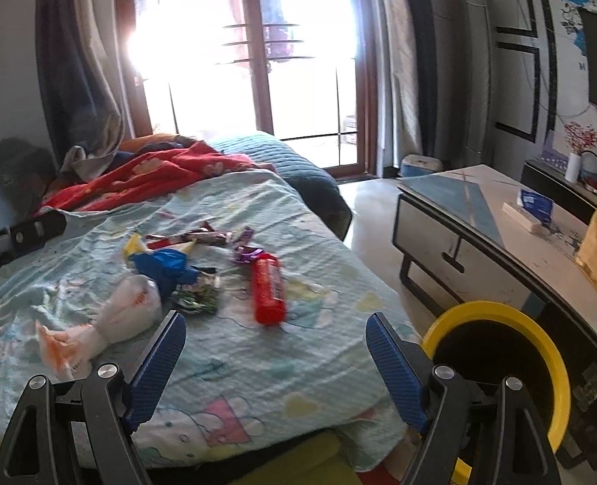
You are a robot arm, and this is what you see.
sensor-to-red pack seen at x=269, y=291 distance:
28.9 cm.
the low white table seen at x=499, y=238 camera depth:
63.4 cm.
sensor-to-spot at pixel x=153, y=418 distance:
18.2 cm.
